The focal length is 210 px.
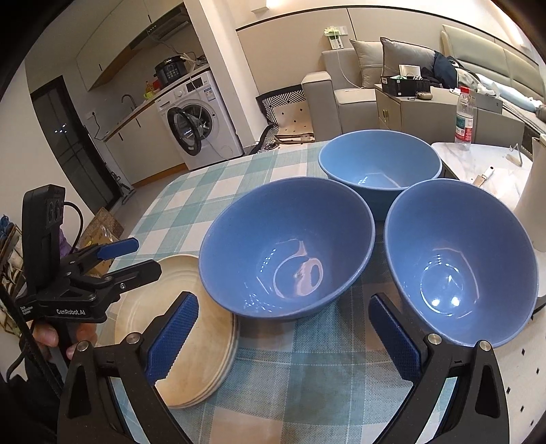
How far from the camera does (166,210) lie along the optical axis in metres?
0.489

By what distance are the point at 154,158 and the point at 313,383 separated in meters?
2.514

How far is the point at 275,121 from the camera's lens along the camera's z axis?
1923mm

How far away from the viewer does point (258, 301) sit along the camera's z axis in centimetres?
21.1

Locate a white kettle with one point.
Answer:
(536,191)

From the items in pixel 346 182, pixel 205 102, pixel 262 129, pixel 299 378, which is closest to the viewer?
pixel 299 378

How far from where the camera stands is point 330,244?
236 millimetres

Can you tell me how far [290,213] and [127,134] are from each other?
252.0 cm

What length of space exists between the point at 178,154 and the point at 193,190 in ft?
5.770

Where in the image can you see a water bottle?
(464, 115)

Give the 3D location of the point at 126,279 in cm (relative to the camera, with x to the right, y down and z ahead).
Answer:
(-12.0, 3.3, 12.5)

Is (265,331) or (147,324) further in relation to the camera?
(147,324)

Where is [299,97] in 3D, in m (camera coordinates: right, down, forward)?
(0.163, -1.337, 1.687)

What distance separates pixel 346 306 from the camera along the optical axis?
8.21 inches

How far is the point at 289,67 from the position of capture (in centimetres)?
147.4

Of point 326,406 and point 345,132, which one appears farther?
point 345,132

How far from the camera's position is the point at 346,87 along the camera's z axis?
1408mm

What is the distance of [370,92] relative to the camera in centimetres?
115.1

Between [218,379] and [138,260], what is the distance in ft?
1.155
